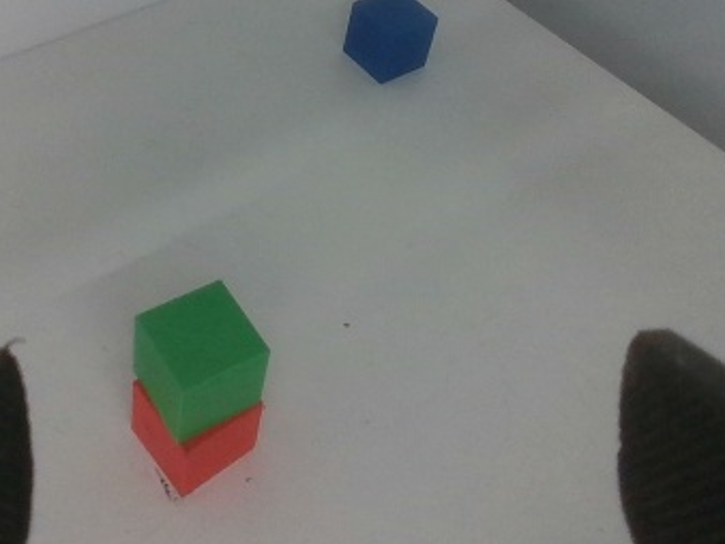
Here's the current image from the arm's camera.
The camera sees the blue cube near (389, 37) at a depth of 75 centimetres.
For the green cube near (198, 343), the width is 6 centimetres.
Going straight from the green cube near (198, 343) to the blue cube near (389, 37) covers 36 centimetres.
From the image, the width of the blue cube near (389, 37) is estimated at 8 centimetres.
